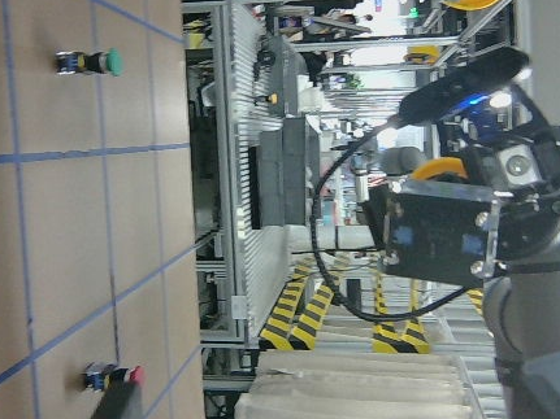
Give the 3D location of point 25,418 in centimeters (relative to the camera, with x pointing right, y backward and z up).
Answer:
(-25.2, -60.9, -20.7)

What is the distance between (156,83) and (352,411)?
38.08 inches

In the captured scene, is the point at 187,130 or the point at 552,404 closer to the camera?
the point at 552,404

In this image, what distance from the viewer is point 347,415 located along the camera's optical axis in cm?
146.8

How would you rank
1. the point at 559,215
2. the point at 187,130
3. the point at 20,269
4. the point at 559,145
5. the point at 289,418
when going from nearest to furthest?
1. the point at 559,215
2. the point at 559,145
3. the point at 20,269
4. the point at 187,130
5. the point at 289,418

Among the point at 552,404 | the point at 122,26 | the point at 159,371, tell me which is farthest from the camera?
the point at 159,371

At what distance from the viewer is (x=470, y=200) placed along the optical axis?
0.31 metres

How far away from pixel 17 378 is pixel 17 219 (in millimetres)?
155

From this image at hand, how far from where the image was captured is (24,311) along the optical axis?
0.60 meters

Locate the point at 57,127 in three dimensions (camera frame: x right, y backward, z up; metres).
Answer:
(-0.238, -0.641, 0.088)

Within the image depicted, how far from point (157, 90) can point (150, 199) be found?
162 mm

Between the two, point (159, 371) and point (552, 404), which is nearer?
point (552, 404)

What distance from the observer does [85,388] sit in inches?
28.01

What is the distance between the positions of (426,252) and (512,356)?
0.14 meters

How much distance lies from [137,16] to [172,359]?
52.2cm

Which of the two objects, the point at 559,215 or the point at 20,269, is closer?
the point at 559,215

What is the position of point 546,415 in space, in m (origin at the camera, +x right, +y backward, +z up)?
(0.056, -0.129, -0.043)

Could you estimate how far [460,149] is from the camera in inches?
14.44

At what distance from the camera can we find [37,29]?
1.973ft

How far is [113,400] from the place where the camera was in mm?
136

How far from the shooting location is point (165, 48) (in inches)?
35.58

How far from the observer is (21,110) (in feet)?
1.92

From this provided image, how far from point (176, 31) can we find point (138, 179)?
0.866 feet
